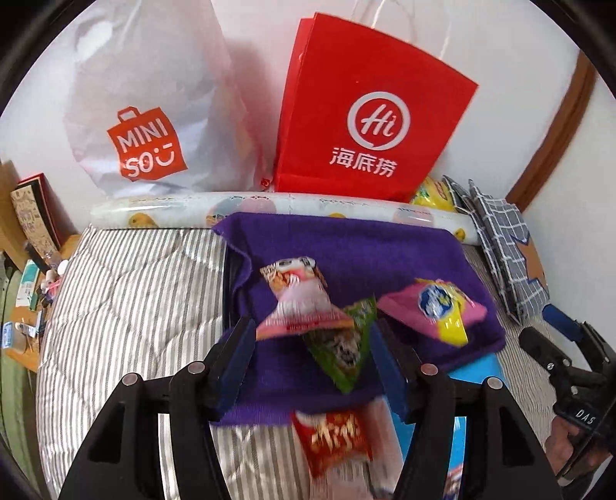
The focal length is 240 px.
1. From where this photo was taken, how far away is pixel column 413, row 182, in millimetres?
333mm
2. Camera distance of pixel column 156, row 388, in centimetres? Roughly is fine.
6cm
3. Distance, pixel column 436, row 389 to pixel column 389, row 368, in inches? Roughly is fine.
1in
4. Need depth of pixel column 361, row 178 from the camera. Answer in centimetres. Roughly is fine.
32cm
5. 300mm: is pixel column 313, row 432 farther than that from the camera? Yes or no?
No
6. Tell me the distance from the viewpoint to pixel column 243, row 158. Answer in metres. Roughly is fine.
0.27m
